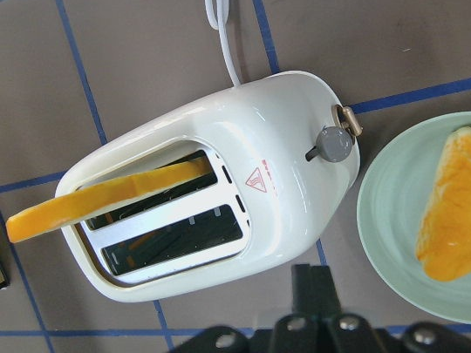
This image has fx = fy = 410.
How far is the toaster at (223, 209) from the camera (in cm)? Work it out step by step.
Physical size ≈ 12.6 cm
Edges: (182, 106), (249, 275)
Apparent size = √((249 - 182)² + (275 - 106)²) = 182 px
Depth = focal length · physical size / apparent size = 410 · 12.6 / 182 = 28.4 cm
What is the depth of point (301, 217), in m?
0.26
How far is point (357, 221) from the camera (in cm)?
41.8
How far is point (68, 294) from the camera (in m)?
0.60
